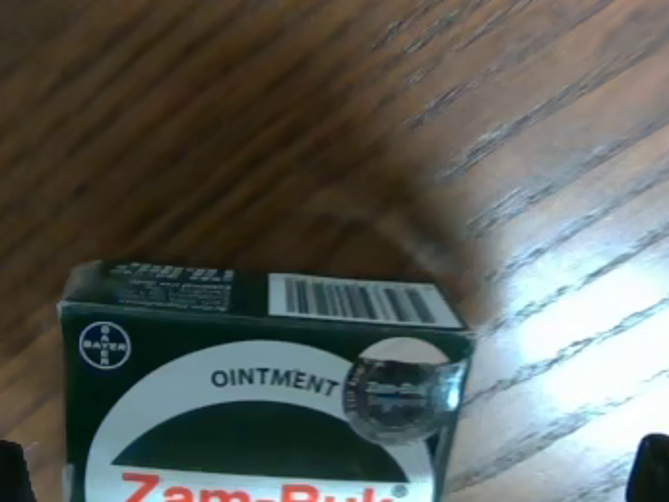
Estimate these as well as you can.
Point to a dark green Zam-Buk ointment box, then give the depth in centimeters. (262, 440), 10 centimeters
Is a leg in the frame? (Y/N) N
